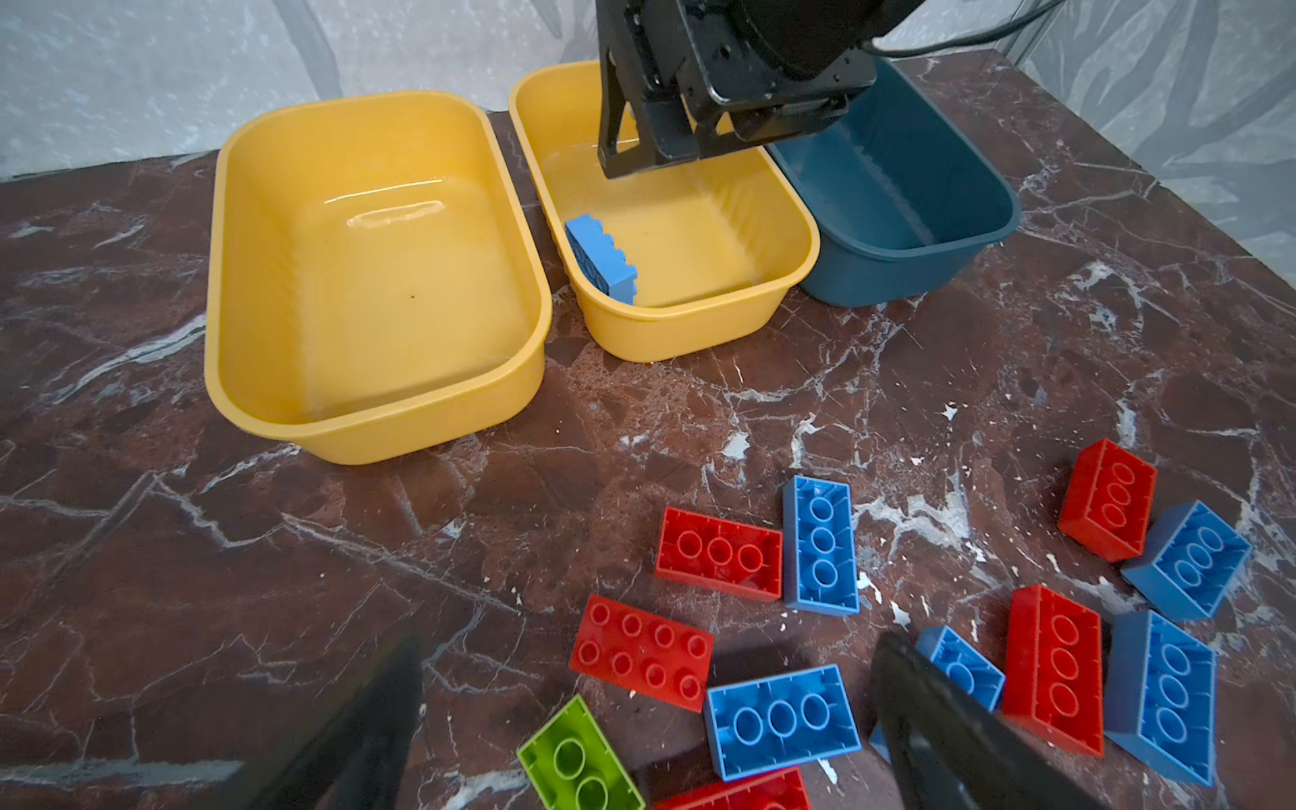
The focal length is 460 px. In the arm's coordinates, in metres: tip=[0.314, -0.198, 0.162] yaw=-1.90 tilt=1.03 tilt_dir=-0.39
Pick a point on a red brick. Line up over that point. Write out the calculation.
Red brick: at (642, 652)
Spot straight below the gripper: (614, 689)
Error right in the picture ≈ 0.013 m
Error up in the picture ≈ 0.014 m
Picture right, in the arm's axes = (cos(yaw), sin(yaw)) = (cos(-1.90), sin(-1.90)) = (-0.323, -0.946)
Picture up, in the arm's axes = (-sin(yaw), cos(yaw)) = (0.946, -0.323)
Move = error right × picture right + error up × picture up = 0.013 × (-0.323, -0.946) + 0.014 × (0.946, -0.323) = (0.009, -0.017) m
New position = tip + move = (0.314, -0.198) + (0.009, -0.017) = (0.323, -0.215) m
Distance to move = √(0.009² + (-0.017)²) = 0.019 m
Lined up to begin with (within 0.02 m)? 0.019 < 0.02, so yes
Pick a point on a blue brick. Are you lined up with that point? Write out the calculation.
Blue brick: at (781, 723)
Spot straight below the gripper: (614, 689)
Error right in the picture ≈ 0.078 m
Error up in the picture ≈ -0.014 m
Picture right, in the arm's axes = (cos(yaw), sin(yaw)) = (cos(-1.90), sin(-1.90)) = (-0.323, -0.946)
Picture up, in the arm's axes = (-sin(yaw), cos(yaw)) = (0.946, -0.323)
Move = error right × picture right + error up × picture up = 0.078 × (-0.323, -0.946) + (-0.014) × (0.946, -0.323) = (-0.038, -0.069) m
New position = tip + move = (0.314, -0.198) + (-0.038, -0.069) = (0.276, -0.267) m
Distance to move = √((-0.038)² + (-0.069)²) = 0.079 m
Lined up (within 0.02 m)? 0.079 ≥ 0.02, so no
